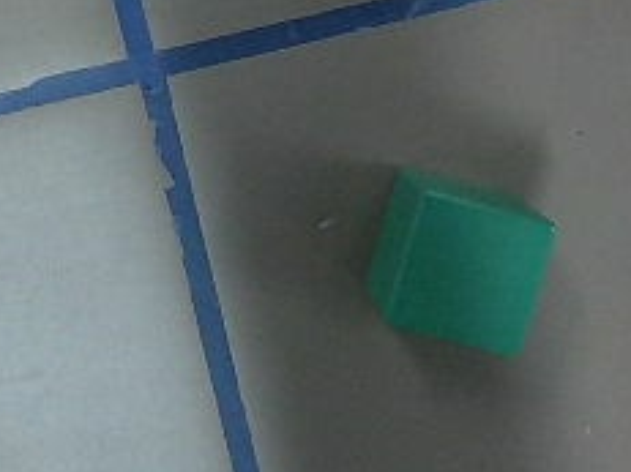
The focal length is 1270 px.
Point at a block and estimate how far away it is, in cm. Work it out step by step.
Location: (457, 271)
Opposite edges: (378, 241), (540, 288)
Size in pixels = √((540 − 378)² + (288 − 241)²) = 169 px
True size ≈ 6.0 cm
Distance from the camera = focal length × true size / size in pixels = 1270 × 6.0 / 169 = 45.1 cm
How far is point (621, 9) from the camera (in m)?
0.476
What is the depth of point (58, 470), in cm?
48.9
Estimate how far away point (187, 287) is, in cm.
48.2
